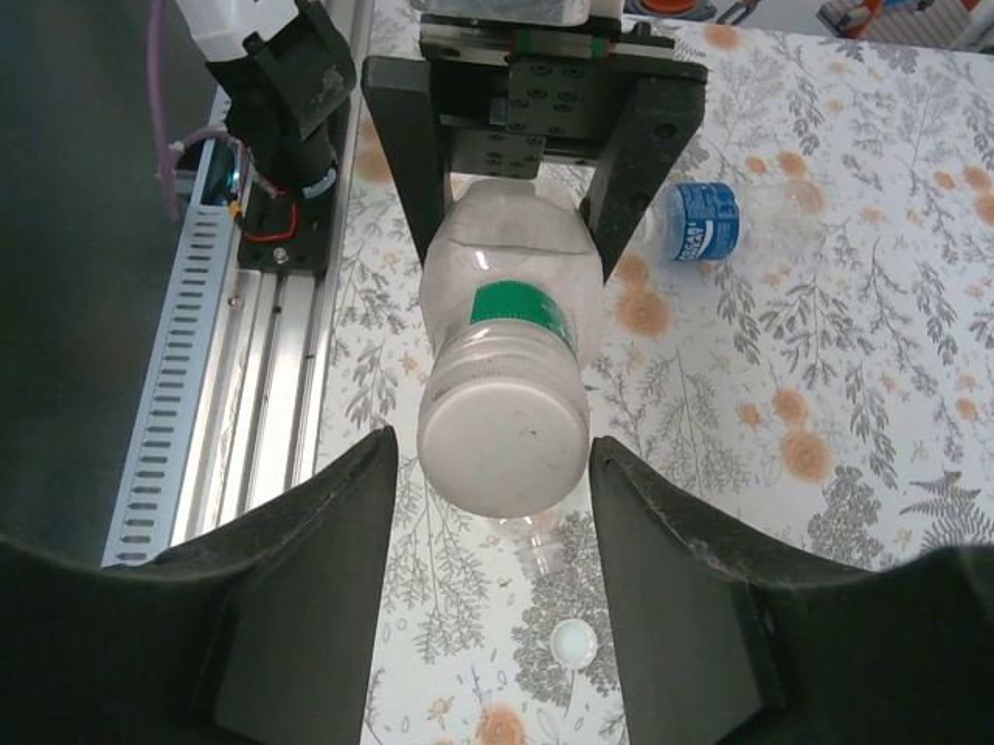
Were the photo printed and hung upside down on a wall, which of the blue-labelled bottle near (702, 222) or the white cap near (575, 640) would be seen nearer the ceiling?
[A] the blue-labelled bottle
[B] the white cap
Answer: B
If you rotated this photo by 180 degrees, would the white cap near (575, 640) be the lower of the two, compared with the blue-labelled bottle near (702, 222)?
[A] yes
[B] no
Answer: B
